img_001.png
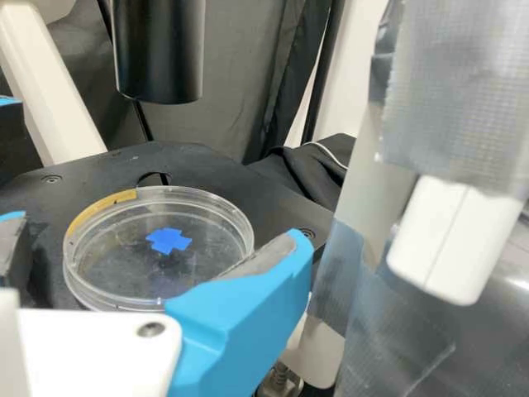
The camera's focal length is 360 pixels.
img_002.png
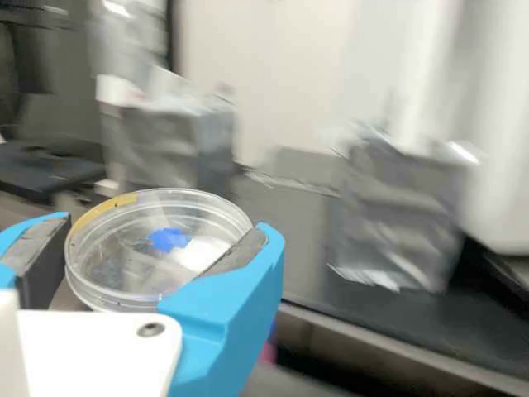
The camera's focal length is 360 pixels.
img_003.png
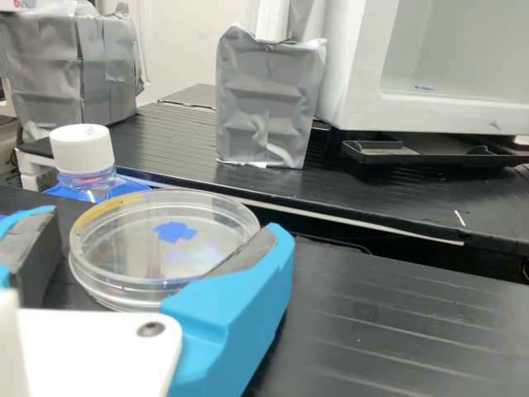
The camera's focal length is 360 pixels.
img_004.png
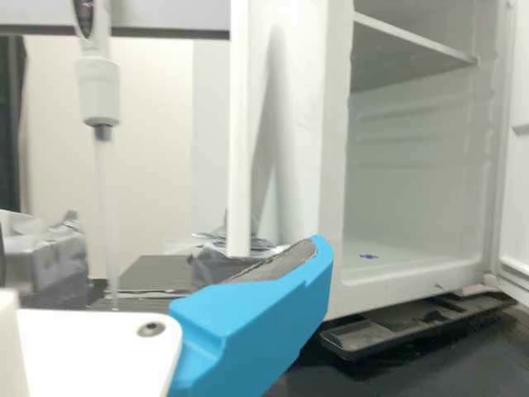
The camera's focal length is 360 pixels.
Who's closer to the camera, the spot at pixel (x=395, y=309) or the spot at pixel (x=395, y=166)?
spot at pixel (x=395, y=309)
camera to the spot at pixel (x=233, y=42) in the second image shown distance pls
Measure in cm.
104.9
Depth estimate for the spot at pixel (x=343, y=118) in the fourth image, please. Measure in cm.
35.2
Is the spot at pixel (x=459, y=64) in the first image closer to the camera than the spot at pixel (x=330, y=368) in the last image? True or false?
True
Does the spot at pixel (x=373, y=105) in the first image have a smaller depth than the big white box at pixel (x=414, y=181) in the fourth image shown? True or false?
True
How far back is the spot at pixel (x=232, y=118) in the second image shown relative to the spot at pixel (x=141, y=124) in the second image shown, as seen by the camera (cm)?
7.1
